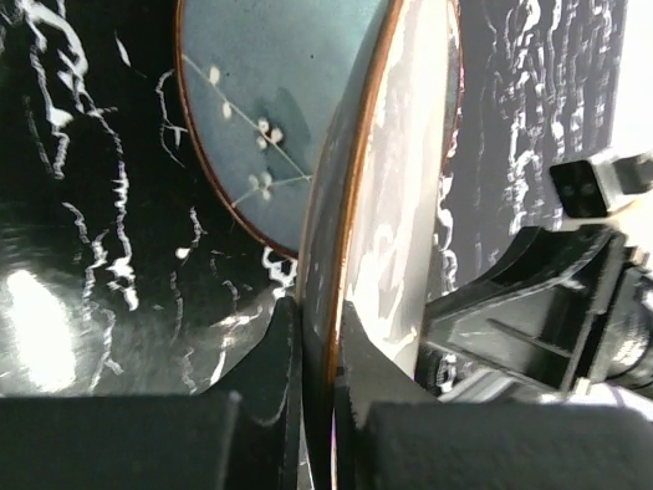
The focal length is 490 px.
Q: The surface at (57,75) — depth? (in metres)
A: 0.193 metres.
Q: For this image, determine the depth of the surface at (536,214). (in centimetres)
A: 52.8 centimetres.
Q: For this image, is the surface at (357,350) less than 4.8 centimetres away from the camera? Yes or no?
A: No.
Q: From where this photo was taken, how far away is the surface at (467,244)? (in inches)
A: 17.2 inches.
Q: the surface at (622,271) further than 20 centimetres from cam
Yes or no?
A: Yes.
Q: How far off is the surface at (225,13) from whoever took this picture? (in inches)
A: 8.3 inches.
